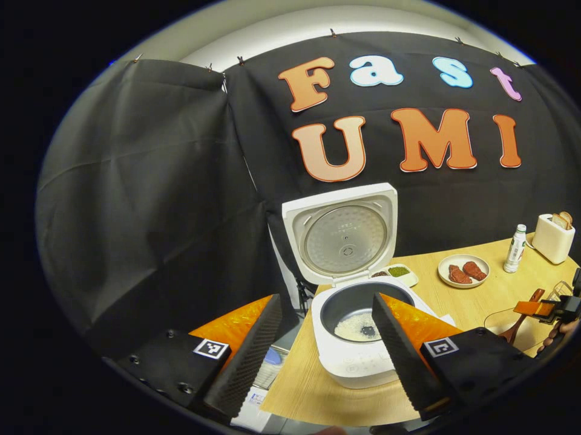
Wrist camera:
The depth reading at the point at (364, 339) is thirty-four centimetres.
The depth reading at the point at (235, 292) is seventy-four centimetres.
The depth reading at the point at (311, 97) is seventy-two centimetres.
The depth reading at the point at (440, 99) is forty-five centimetres.
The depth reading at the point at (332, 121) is seventy-two centimetres.
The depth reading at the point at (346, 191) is thirty-eight centimetres.
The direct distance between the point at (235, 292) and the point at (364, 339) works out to fifty-seven centimetres.
